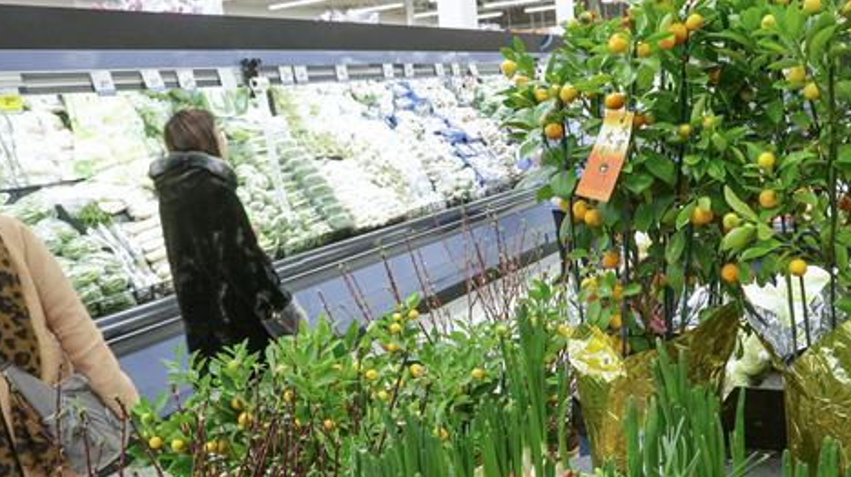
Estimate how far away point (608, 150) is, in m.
1.39
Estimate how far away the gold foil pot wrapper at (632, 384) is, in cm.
158.8
